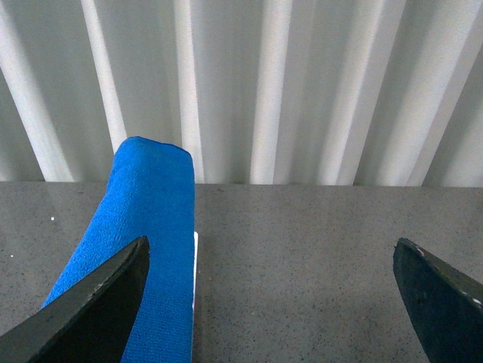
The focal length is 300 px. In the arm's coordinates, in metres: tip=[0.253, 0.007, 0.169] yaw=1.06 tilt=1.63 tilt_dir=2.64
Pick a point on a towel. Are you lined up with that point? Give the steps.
Towel: at (148, 200)
Spot straight below the gripper: below the picture
Offset right in the picture: about -0.105 m
Offset up in the picture: about 0.196 m
Picture right, in the arm's axes = (cos(yaw), sin(yaw)) = (cos(1.06), sin(1.06)) = (0.489, 0.872)
Picture up, in the arm's axes = (-sin(yaw), cos(yaw)) = (-0.872, 0.489)
Move = offset right * picture right + offset up * picture up = -0.105 * (0.489, 0.872) + 0.196 * (-0.872, 0.489) = (-0.222, 0.004) m
Target = tip + move = (0.253, 0.007) + (-0.222, 0.004) = (0.031, 0.011) m
Distance to move = sqrt((-0.222)^2 + 0.004^2) = 0.222 m
Lined up (within 0.02 m)? 0.222 >= 0.02, so no
